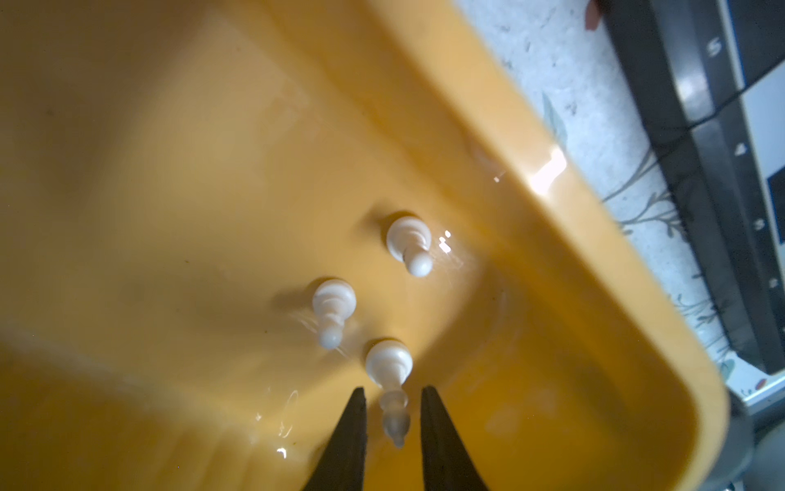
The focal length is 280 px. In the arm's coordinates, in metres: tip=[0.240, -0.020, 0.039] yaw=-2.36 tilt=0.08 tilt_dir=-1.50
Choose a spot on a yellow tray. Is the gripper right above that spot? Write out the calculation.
Yellow tray: pixel (222, 140)
Where the gripper would land: (390, 405)
Offset right in the image ≈ -0.049 m
Offset up in the image ≈ 0.078 m
Image right, in the arm's axes = (cos(yaw), sin(yaw)) = (cos(-2.36), sin(-2.36)) = (-0.710, -0.704)
Image up, in the arm's axes = (-sin(yaw), cos(yaw)) = (0.704, -0.710)
Move = offset right · image right + offset up · image up = -0.049 · (-0.710, -0.704) + 0.078 · (0.704, -0.710) = (0.090, -0.021) m
New position = tip + move = (0.240, -0.020) + (0.090, -0.021) = (0.330, -0.041) m
Distance to move = √(0.090² + (-0.021)²) = 0.092 m
Lined up (within 0.02 m)? 0.092 ≥ 0.02, so no
